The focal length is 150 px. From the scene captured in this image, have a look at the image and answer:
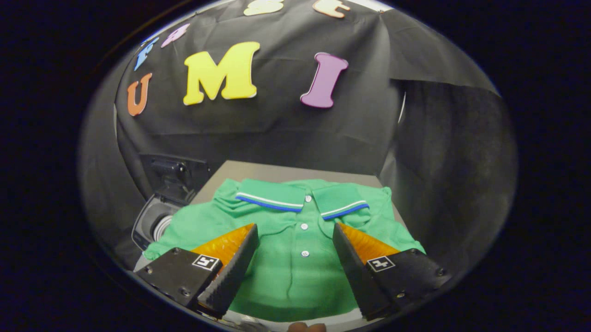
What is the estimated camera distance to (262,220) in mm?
166

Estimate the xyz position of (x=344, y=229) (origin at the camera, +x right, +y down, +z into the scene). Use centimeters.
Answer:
(4.2, 6.7, 12.5)

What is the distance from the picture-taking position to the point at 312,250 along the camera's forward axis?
139 millimetres

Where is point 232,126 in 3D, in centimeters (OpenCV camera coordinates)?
(-30.9, -22.0, 60.3)

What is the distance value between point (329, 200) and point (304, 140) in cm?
53.2

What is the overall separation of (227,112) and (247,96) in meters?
0.125

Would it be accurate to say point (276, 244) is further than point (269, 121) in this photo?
No

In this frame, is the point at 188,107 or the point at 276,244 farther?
the point at 188,107

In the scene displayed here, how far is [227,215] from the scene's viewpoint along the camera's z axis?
16.4cm

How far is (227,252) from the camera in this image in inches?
3.14

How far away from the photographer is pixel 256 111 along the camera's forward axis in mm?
580

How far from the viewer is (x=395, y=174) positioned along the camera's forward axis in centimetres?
60.1

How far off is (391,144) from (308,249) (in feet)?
2.371

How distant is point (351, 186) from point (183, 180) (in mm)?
475

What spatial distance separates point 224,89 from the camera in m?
0.484

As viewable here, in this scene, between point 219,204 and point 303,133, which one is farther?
point 303,133

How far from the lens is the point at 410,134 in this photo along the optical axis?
474 mm
